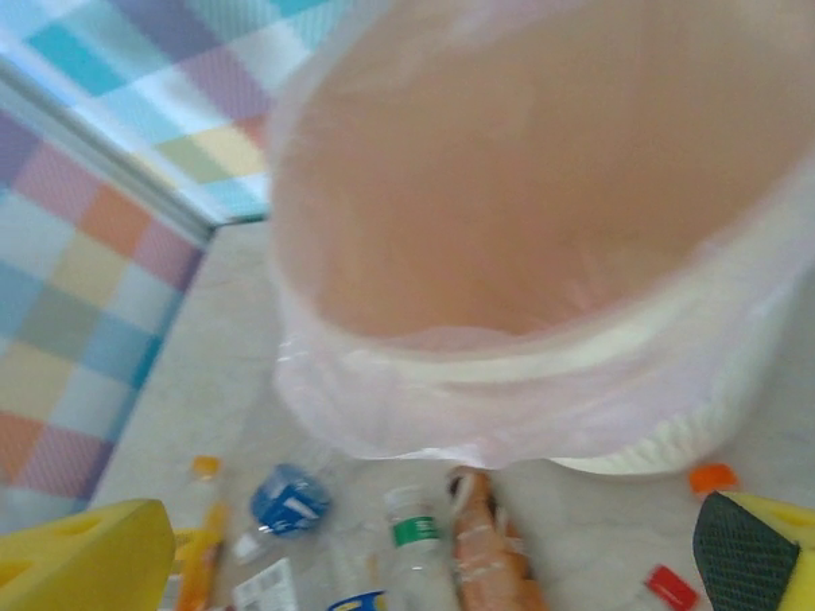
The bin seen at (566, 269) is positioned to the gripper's right.
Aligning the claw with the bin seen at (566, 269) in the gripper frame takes 12.6 cm right and 9.6 cm down.
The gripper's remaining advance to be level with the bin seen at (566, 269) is 39.0 cm.
